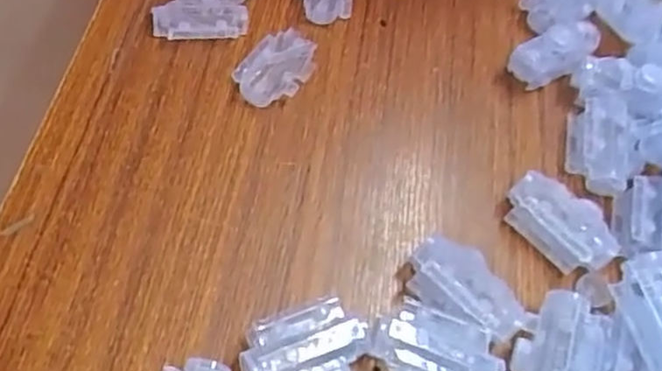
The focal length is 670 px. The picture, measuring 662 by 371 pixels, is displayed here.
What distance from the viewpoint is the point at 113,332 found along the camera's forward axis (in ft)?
1.199

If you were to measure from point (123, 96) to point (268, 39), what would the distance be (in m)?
0.113

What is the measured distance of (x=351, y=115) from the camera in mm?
472

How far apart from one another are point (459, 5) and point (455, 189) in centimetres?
17.1

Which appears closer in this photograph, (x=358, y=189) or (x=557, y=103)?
(x=358, y=189)

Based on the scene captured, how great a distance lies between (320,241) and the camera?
1.386ft

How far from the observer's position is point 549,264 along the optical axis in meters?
0.450

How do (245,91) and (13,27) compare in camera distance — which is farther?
(13,27)

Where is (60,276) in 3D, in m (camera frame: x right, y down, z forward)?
(-0.155, 0.053, 0.372)

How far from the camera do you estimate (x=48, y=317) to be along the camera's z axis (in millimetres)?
361

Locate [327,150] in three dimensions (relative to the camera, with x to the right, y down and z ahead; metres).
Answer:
(-0.003, -0.024, 0.453)

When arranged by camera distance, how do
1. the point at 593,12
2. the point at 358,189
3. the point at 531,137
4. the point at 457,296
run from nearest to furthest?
the point at 457,296 < the point at 358,189 < the point at 531,137 < the point at 593,12

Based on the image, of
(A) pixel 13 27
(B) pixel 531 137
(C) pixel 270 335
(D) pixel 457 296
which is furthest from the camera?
(A) pixel 13 27

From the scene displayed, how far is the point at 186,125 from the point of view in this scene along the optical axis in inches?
17.18

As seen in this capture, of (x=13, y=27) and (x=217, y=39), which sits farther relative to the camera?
(x=13, y=27)

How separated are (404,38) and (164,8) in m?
0.183

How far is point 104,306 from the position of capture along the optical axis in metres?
0.371

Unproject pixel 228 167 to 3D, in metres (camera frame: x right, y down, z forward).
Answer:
(-0.067, -0.012, 0.432)

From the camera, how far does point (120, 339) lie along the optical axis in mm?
365

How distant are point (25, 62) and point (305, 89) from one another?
1162mm

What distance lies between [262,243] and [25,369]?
151 millimetres

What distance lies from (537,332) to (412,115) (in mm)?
162

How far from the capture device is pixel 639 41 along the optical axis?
20.48 inches
